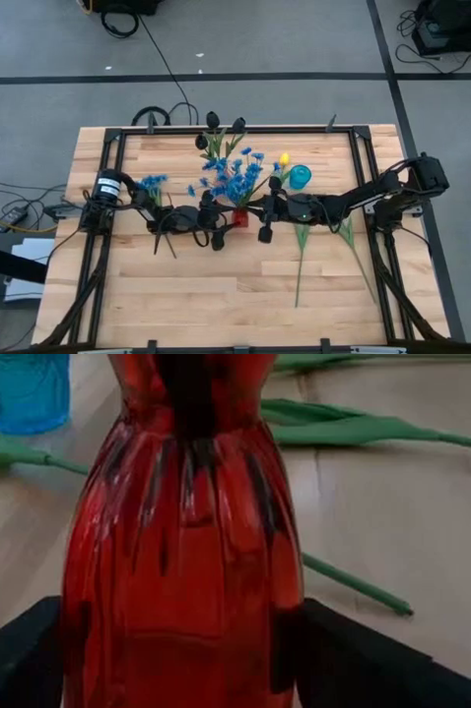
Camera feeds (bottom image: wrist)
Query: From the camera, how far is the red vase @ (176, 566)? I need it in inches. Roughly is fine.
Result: 4 in.
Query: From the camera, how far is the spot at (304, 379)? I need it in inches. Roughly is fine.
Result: 16 in.
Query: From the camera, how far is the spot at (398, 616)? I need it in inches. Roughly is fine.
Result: 7 in.
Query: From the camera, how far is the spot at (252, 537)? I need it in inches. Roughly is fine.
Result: 4 in.
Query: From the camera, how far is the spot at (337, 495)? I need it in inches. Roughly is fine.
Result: 10 in.
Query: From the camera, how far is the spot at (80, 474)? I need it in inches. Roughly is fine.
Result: 10 in.
